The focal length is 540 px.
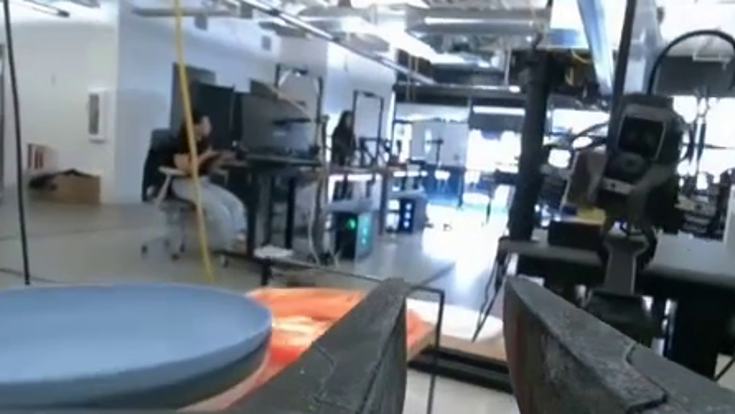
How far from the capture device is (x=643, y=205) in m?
0.47

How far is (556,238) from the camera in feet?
3.49

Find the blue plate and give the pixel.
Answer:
[60,340]

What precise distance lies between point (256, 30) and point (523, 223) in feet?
15.72

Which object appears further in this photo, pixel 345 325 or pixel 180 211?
pixel 180 211

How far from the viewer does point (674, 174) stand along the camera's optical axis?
19.07 inches

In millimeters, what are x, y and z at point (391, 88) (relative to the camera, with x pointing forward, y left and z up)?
(5100, -236, 1129)

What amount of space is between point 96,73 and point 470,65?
3702 mm

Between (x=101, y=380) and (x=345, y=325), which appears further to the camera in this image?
(x=101, y=380)

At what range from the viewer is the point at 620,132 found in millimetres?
532

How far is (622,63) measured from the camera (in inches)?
35.22

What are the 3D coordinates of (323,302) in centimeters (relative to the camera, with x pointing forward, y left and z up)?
(51.7, 4.1, -9.2)

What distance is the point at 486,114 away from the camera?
483.2 cm

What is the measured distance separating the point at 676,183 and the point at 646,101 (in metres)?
0.12

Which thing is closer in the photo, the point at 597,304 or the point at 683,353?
the point at 597,304

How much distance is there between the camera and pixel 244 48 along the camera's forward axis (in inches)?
209.45

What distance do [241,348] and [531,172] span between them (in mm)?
906

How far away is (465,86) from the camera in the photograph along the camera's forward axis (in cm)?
489.4
